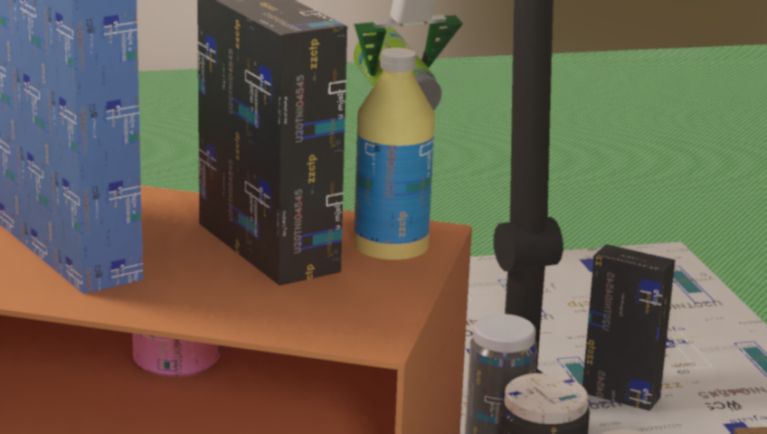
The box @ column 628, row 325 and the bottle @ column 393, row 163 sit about 0.47m from each other.
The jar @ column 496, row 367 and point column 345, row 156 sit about 3.52m from each other.
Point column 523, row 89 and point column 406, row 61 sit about 0.28m from each other.
